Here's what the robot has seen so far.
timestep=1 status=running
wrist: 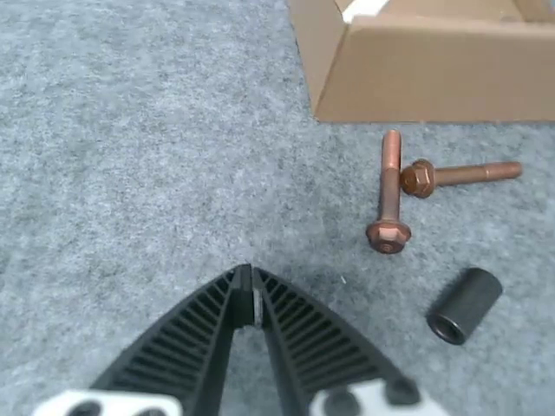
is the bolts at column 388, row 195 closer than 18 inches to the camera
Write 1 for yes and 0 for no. 1
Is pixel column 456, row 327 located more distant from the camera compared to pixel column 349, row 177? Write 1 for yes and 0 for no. 0
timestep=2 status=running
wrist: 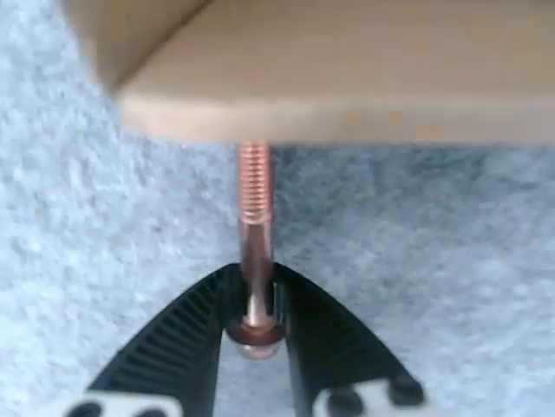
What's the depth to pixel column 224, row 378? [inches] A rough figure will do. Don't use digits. Seven inches
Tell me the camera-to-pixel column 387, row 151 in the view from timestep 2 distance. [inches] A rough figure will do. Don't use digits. Four inches
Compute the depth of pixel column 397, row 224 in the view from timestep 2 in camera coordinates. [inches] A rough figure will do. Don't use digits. Five inches
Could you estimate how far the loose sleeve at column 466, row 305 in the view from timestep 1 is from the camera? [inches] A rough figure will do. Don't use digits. Seven inches
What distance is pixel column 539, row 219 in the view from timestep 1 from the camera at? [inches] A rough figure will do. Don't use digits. Nine inches
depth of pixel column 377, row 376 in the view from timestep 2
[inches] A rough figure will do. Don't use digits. Three inches
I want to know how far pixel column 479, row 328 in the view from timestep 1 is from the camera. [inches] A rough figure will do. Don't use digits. Seven inches
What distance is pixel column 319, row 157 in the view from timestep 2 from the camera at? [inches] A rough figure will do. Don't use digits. Five inches
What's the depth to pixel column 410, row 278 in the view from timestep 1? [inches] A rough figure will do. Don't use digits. Eight inches
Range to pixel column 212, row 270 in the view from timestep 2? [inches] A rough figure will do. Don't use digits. Six inches
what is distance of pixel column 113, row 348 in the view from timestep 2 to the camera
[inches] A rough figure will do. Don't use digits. Seven inches
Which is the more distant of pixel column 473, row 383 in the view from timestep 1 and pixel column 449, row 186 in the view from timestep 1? Pixel column 449, row 186 in the view from timestep 1
